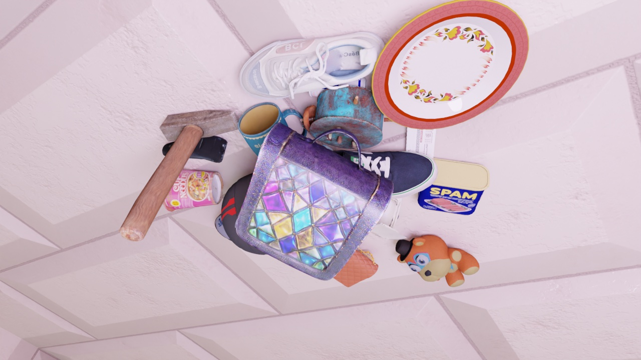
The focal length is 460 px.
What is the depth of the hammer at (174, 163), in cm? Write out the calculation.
Edge pixels: (231, 111), (123, 237)
True span across the line of sight ≈ 28.8 cm
Span in pixels = √((231 - 123)² + (237 - 111)²) = 166 px
Distance from the camera = focal length × true span / span in pixels = 460 × 28.8 / 166 = 79.8 cm
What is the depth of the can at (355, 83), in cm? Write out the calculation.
Edge pixels: (308, 93), (365, 82)
True span across the line of sight ≈ 9.7 cm
Span in pixels = √((365 - 308)² + (93 - 82)²) = 58 px
Distance from the camera = focal length × true span / span in pixels = 460 × 9.7 / 58 = 76.9 cm
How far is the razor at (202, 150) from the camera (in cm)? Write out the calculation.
Edge pixels: (163, 146), (224, 154)
True span across the line of sight ≈ 12.6 cm
Span in pixels = √((224 - 163)² + (154 - 146)²) = 62 px
Distance from the camera = focal length × true span / span in pixels = 460 × 12.6 / 62 = 93.5 cm
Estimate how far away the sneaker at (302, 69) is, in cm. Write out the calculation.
Edge pixels: (240, 73), (377, 58)
True span across the line of sight ≈ 21.0 cm
Span in pixels = √((377 - 240)² + (73 - 58)²) = 138 px
Distance from the camera = focal length × true span / span in pixels = 460 × 21.0 / 138 = 70.0 cm
